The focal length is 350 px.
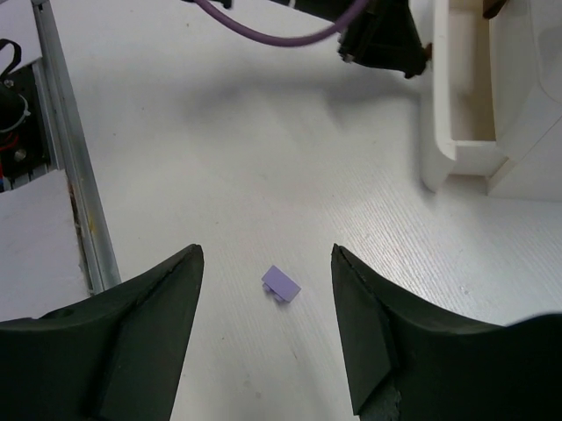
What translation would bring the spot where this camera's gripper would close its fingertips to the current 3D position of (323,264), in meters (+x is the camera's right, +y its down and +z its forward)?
(0.051, 0.035, 0.218)

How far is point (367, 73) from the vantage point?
0.44 metres

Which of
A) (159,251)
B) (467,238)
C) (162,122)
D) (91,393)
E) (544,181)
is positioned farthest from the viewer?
(162,122)

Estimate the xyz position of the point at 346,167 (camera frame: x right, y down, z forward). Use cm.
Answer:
(7.5, -5.5, 39.9)

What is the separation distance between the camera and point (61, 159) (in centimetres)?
49.2

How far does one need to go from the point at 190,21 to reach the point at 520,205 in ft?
1.70

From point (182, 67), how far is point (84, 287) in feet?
1.09

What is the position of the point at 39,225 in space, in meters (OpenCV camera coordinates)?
(-0.321, 0.013, 0.453)

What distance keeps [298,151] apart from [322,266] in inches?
5.66

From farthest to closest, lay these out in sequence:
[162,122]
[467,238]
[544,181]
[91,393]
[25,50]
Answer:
[25,50]
[162,122]
[467,238]
[544,181]
[91,393]

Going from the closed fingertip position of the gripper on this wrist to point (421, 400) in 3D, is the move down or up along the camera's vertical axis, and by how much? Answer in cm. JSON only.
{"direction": "down", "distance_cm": 1.8}

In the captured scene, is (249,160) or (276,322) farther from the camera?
(249,160)

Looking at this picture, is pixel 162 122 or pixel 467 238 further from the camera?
pixel 162 122

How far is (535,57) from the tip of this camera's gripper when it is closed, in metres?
0.23

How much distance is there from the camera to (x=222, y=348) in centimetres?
35.8

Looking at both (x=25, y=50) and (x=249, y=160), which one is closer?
(x=249, y=160)

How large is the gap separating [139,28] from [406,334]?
2.096 ft

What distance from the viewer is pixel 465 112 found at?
15.34 inches

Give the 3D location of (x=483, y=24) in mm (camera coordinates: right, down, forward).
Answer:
(250, -237, 420)

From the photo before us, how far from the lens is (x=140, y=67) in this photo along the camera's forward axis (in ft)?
1.71

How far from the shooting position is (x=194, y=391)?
34.9 cm

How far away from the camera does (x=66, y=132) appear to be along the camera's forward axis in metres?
0.51

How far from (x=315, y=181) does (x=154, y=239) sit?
207 mm

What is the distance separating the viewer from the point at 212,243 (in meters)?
0.40

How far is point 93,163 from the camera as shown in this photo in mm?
475

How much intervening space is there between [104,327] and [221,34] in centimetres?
53.2

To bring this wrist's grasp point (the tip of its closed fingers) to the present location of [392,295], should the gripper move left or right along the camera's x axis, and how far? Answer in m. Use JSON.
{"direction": "right", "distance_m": 0.036}
